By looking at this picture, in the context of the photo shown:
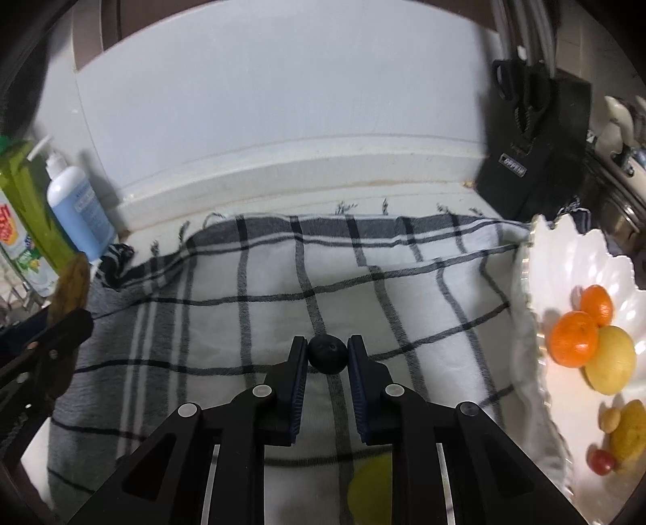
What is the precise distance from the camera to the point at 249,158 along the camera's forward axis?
251 mm

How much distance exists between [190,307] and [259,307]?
0.203ft

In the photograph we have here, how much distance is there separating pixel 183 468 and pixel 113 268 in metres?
0.258

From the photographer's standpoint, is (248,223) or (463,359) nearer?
(463,359)

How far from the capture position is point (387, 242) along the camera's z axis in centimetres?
22.4

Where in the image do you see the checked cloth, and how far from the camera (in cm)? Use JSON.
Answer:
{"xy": [250, 323], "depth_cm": 17.5}

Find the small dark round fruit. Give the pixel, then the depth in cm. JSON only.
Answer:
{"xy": [327, 354], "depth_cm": 11.8}

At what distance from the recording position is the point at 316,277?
7.86 inches

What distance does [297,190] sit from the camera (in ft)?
0.928

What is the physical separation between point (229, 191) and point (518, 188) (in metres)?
0.348

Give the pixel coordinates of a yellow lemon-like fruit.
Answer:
(612, 366)

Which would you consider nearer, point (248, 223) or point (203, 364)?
point (203, 364)

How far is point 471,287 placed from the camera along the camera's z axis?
189mm

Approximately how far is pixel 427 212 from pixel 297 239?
0.149 meters

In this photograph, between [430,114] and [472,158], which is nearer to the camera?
[430,114]

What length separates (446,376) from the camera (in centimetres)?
14.4

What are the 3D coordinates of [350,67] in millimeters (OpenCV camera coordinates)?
(25, -221, 192)

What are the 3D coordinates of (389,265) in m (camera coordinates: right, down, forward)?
(0.052, -0.010, 0.203)

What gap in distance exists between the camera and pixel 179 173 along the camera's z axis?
242 mm

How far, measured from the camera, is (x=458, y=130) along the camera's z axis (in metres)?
0.262
